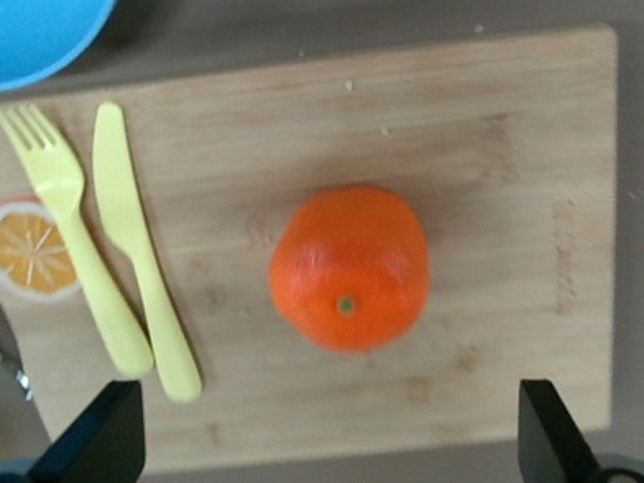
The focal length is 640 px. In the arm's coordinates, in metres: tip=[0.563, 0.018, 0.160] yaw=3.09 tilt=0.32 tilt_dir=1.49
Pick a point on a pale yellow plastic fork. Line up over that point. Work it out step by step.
Pale yellow plastic fork: pixel (69, 237)
Where the gripper would land: (353, 153)
Error right in the image ≈ -0.142 m
Error up in the image ≈ -0.039 m
Image right, in the arm's axes = (cos(yaw), sin(yaw)) = (cos(3.09), sin(3.09)) = (-0.999, 0.052)
Image up, in the arm's axes = (-sin(yaw), cos(yaw)) = (-0.052, -0.999)
Move = error right × image right + error up × image up = -0.142 × (-0.999, 0.052) + (-0.039) × (-0.052, -0.999) = (0.144, 0.032) m
Target = tip + move = (0.563, 0.018) + (0.144, 0.032) = (0.707, 0.050) m
Distance to move = √(0.144² + 0.032²) = 0.148 m
Lined up before moving (within 0.02 m)? 0.148 ≥ 0.02, so no
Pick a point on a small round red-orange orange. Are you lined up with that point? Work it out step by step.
Small round red-orange orange: pixel (349, 266)
Where the gripper would land: (353, 153)
Error right in the image ≈ -0.002 m
Error up in the image ≈ -0.027 m
Image right, in the arm's axes = (cos(yaw), sin(yaw)) = (cos(3.09), sin(3.09)) = (-0.999, 0.052)
Image up, in the arm's axes = (-sin(yaw), cos(yaw)) = (-0.052, -0.999)
Move = error right × image right + error up × image up = -0.002 × (-0.999, 0.052) + (-0.027) × (-0.052, -0.999) = (0.003, 0.027) m
Target = tip + move = (0.563, 0.018) + (0.003, 0.027) = (0.566, 0.045) m
Distance to move = √(0.003² + 0.027²) = 0.027 m
Lined up (within 0.02 m)? 0.027 ≥ 0.02, so no
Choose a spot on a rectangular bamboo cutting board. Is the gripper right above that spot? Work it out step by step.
Rectangular bamboo cutting board: pixel (500, 163)
Where the gripper would land: (353, 153)
Error right in the image ≈ 0.070 m
Error up in the image ≈ -0.006 m
Image right, in the arm's axes = (cos(yaw), sin(yaw)) = (cos(3.09), sin(3.09)) = (-0.999, 0.052)
Image up, in the arm's axes = (-sin(yaw), cos(yaw)) = (-0.052, -0.999)
Move = error right × image right + error up × image up = 0.070 × (-0.999, 0.052) + (-0.006) × (-0.052, -0.999) = (-0.070, 0.010) m
Target = tip + move = (0.563, 0.018) + (-0.070, 0.010) = (0.493, 0.028) m
Distance to move = √((-0.070)² + 0.010²) = 0.071 m
Lined up (within 0.02 m)? 0.071 ≥ 0.02, so no
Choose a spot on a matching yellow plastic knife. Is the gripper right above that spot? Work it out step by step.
Matching yellow plastic knife: pixel (143, 250)
Where the gripper would land: (353, 153)
Error right in the image ≈ -0.108 m
Error up in the image ≈ -0.050 m
Image right, in the arm's axes = (cos(yaw), sin(yaw)) = (cos(3.09), sin(3.09)) = (-0.999, 0.052)
Image up, in the arm's axes = (-sin(yaw), cos(yaw)) = (-0.052, -0.999)
Move = error right × image right + error up × image up = -0.108 × (-0.999, 0.052) + (-0.050) × (-0.052, -0.999) = (0.110, 0.044) m
Target = tip + move = (0.563, 0.018) + (0.110, 0.044) = (0.673, 0.062) m
Distance to move = √(0.110² + 0.044²) = 0.118 m
Lined up (within 0.02 m)? 0.118 ≥ 0.02, so no
